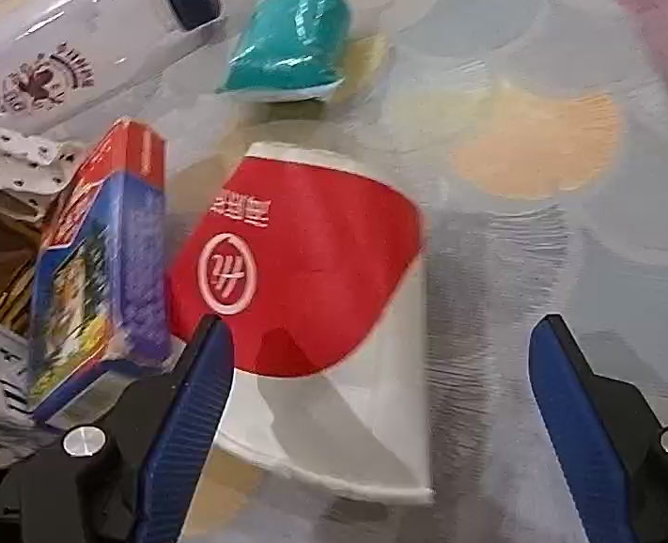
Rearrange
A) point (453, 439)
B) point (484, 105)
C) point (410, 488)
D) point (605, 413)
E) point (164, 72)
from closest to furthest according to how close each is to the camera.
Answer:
1. point (605, 413)
2. point (410, 488)
3. point (453, 439)
4. point (484, 105)
5. point (164, 72)

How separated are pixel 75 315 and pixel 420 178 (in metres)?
0.111

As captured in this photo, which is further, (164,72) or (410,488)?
(164,72)

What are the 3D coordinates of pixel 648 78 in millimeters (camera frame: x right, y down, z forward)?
(106, -63, 167)

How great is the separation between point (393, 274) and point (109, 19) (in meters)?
0.183

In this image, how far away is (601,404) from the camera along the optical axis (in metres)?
0.087

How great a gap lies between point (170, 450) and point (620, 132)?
0.154m

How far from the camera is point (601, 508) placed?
0.250ft

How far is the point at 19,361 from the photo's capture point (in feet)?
0.525

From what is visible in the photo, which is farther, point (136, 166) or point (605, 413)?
point (136, 166)

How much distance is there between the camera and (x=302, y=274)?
12.9cm

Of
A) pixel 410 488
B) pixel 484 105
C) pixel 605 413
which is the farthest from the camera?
pixel 484 105

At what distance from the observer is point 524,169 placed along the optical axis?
0.167m

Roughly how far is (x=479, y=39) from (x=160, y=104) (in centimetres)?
13.7

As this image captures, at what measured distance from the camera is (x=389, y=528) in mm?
134

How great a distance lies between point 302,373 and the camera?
0.128 metres

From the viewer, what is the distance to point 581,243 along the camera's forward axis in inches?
5.92

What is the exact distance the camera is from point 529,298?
0.149m

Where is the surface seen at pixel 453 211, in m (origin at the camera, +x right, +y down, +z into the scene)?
(0.035, -0.017, 0.168)

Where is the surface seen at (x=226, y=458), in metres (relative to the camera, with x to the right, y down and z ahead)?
(-0.030, 0.053, 0.155)

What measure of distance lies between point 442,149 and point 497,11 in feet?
0.232

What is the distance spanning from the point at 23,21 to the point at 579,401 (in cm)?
26.7

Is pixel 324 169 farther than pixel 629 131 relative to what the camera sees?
No
